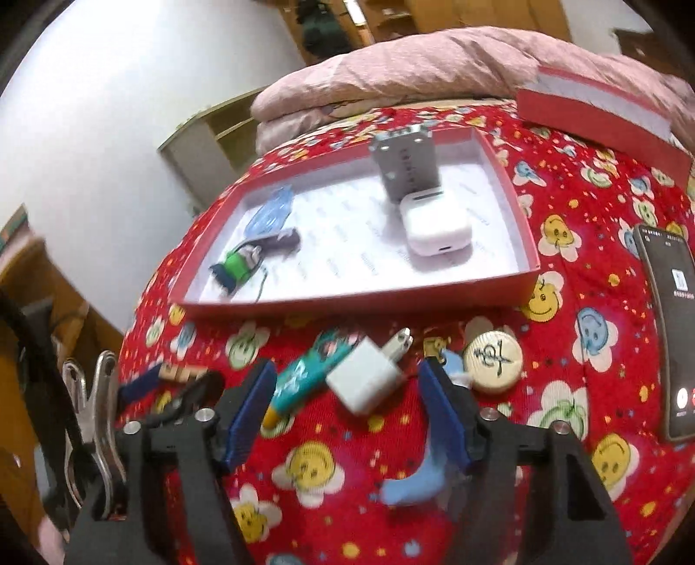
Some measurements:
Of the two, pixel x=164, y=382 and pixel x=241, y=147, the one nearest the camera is pixel x=164, y=382.
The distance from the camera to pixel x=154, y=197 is 111.9 centimeters.
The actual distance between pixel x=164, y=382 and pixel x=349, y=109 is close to 74.6 centimeters.
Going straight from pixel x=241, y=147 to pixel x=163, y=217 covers 60.5 centimeters.
